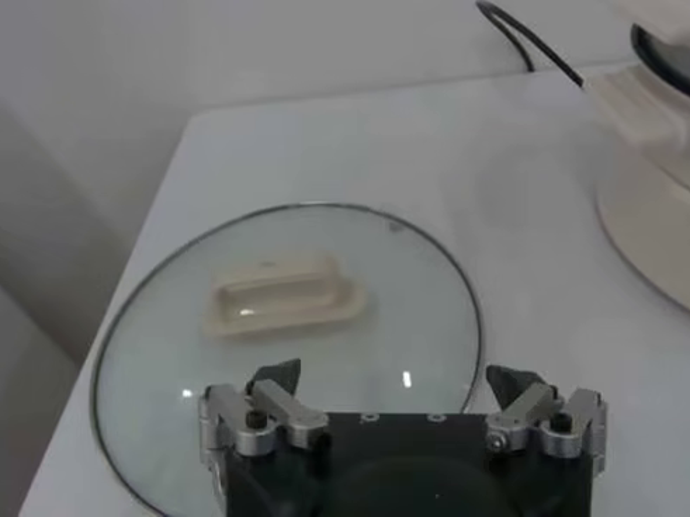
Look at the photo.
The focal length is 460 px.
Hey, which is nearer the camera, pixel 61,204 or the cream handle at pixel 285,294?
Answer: cream handle at pixel 285,294
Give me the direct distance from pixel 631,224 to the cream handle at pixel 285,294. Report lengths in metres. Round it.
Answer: 0.26
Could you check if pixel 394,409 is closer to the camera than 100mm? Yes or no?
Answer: no
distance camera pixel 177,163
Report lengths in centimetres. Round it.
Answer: 54
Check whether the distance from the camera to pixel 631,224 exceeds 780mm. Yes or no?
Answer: no
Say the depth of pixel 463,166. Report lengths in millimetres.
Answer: 467
